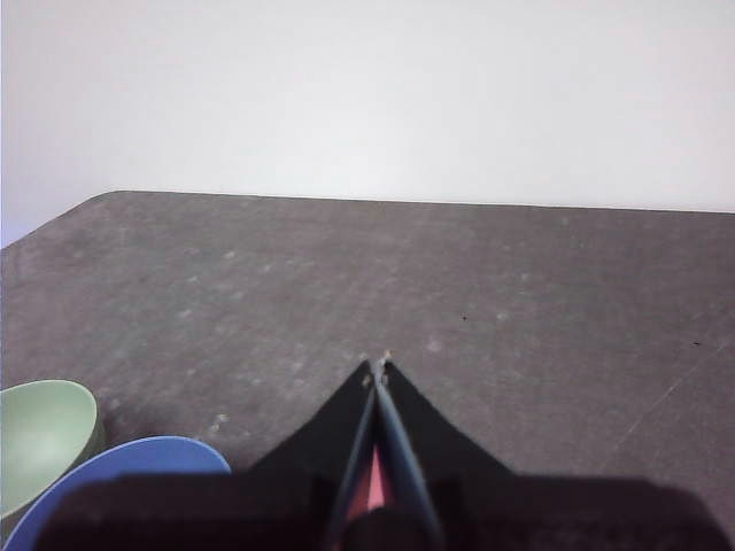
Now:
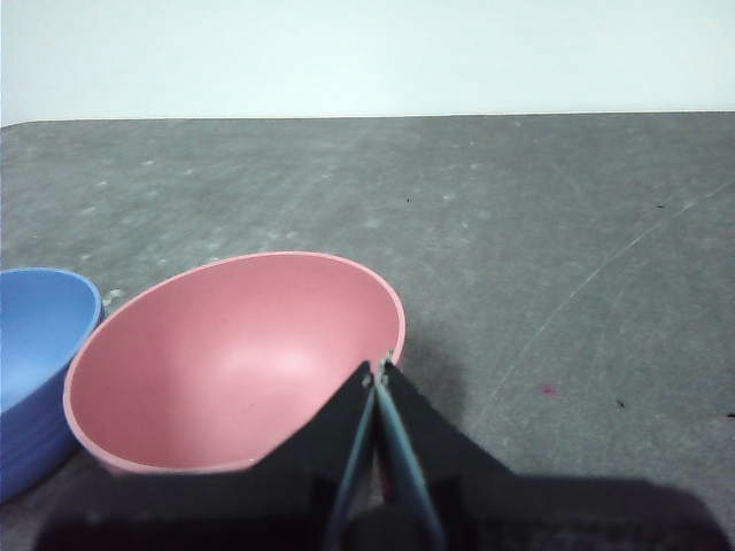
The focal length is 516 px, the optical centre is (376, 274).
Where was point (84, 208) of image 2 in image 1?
[182, 311]
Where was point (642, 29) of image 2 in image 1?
[688, 139]
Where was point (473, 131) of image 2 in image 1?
[523, 228]
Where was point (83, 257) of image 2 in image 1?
[188, 373]
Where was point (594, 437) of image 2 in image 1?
out of view
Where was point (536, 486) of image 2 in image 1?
on the gripper
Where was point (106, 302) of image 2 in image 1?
[214, 428]
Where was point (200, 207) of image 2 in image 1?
[281, 315]
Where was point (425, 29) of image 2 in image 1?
[479, 131]
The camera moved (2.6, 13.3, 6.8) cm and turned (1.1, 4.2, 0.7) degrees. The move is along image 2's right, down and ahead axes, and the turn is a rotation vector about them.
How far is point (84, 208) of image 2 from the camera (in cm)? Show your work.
Match in image 1: (182, 311)
Lens distortion: small
Corrected for the turn = (182, 311) rotated by (-1.1, -4.2, -0.7) degrees = (138, 325)
Parallax in y = 325 - 208 = 117 px
Pixels from centre = 325 - 274 = 51 px
Depth = (focal length × move down - pixels from centre × move ahead) / parallax = (516 × 13.3 - 51 × 6.8) / 117 = (6862.8 - 346.8) / 117 = 6516 / 117 = 55.7 cm
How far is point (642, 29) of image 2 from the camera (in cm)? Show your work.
Match in image 1: (688, 139)
Lens distortion: small
Corrected for the turn = (688, 139) rotated by (-1.1, -4.2, -0.7) degrees = (636, 151)
Parallax in y = 151 - 29 = 122 px
Pixels from centre = 151 - 274 = -123 px
Depth = (focal length × move down - pixels from centre × move ahead) / parallax = (516 × 13.3 - (-123) × 6.8) / 122 = (6862.8 - (-836.4)) / 122 = 7699.2 / 122 = 63.1 cm
